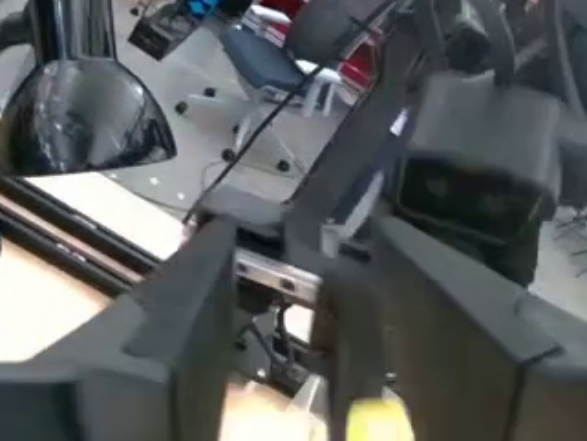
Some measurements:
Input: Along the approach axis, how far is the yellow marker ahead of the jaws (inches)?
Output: 1.5 inches
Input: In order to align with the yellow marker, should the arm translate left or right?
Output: right
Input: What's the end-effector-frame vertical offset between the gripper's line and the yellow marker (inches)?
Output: down 3.1 inches
